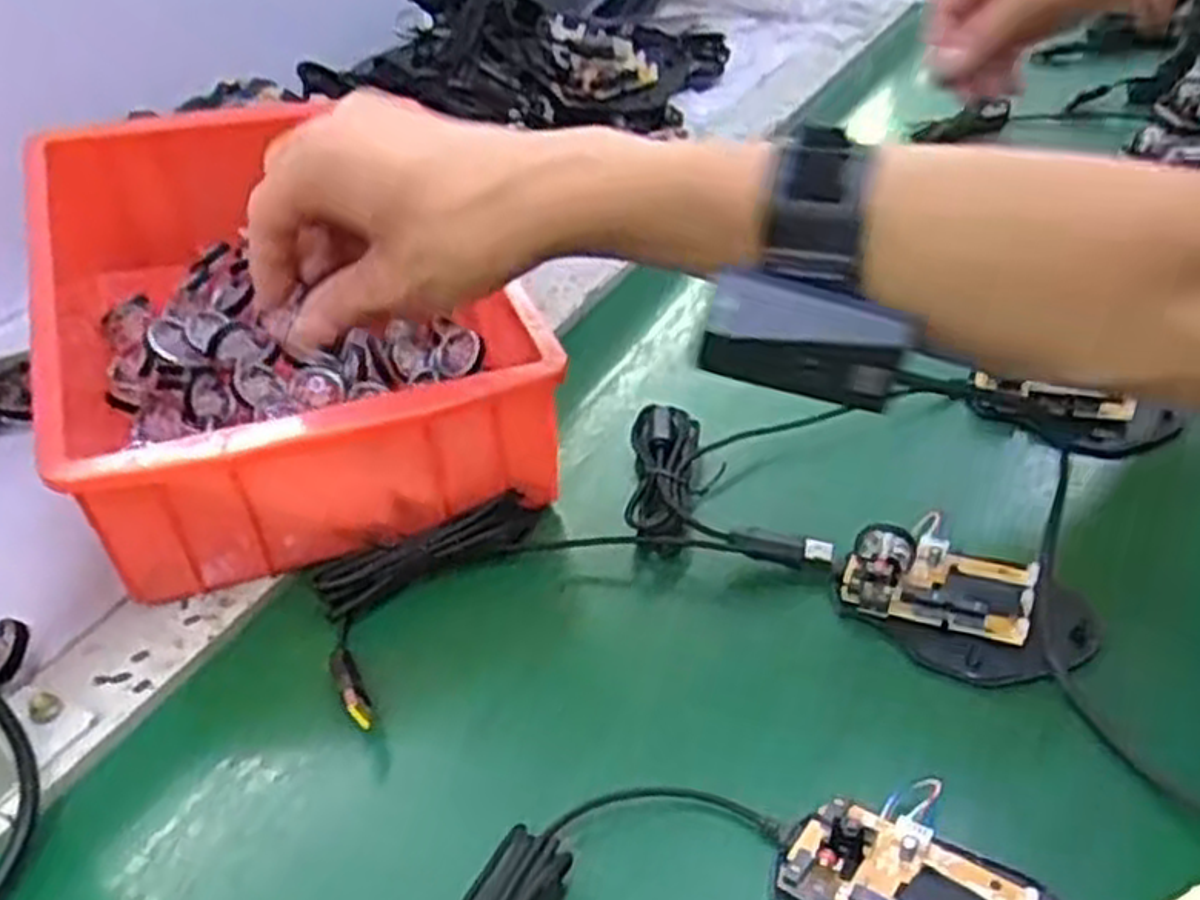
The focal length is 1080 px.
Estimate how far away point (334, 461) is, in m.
0.48
